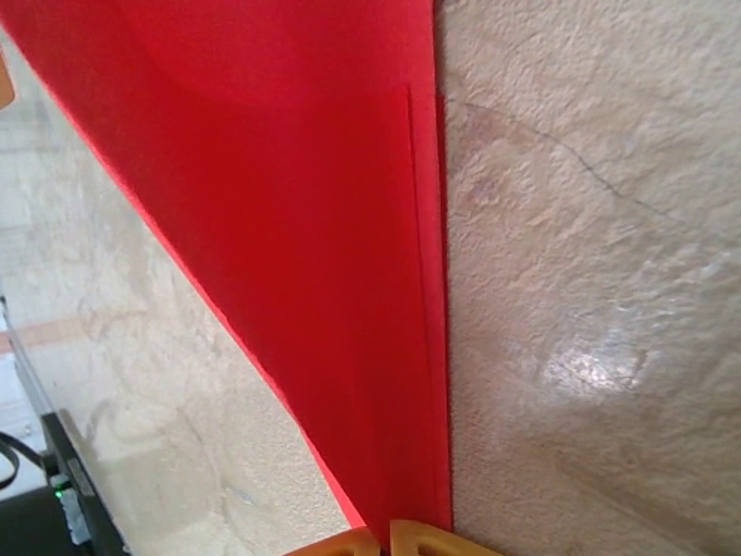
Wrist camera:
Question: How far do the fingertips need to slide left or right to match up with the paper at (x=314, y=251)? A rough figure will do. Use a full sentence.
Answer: The TCP must translate sideways to align with the paper at (x=314, y=251), by 1 cm to the left.

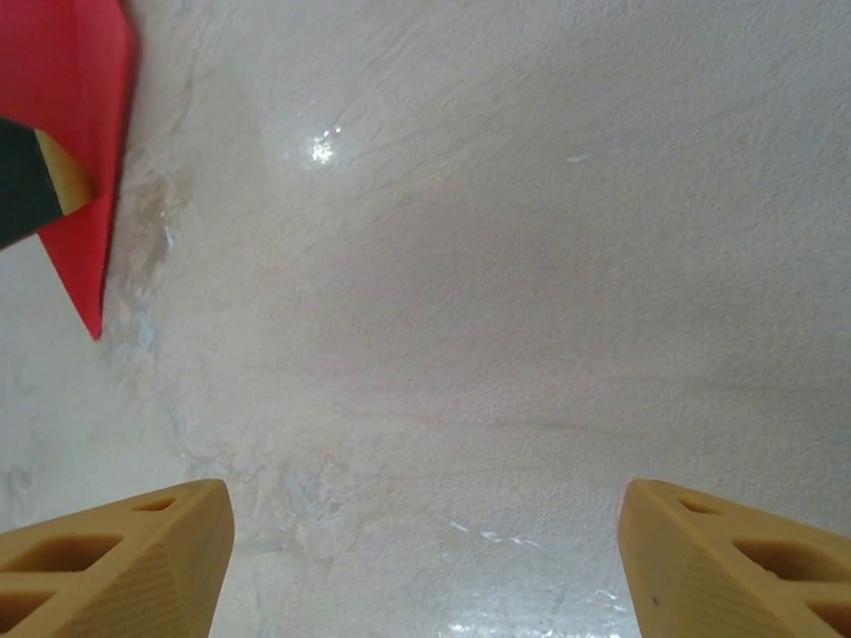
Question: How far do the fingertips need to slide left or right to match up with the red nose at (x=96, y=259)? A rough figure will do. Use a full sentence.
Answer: The TCP must translate sideways to align with the red nose at (x=96, y=259), by 16 cm to the left.

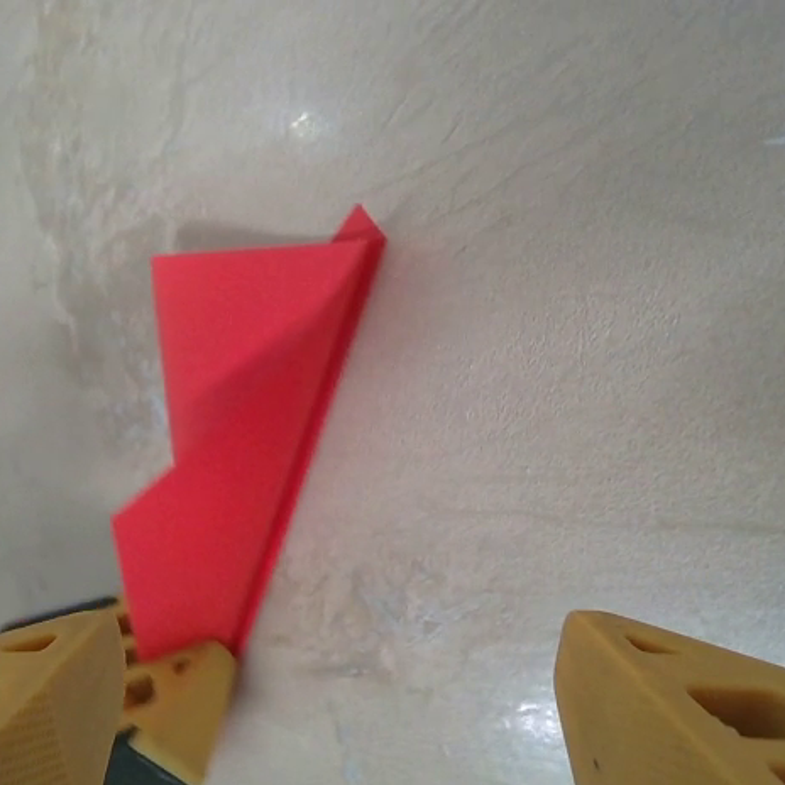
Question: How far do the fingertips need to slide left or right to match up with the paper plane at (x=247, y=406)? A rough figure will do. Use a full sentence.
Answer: The TCP must translate sideways to align with the paper plane at (x=247, y=406), by 3 cm to the left.

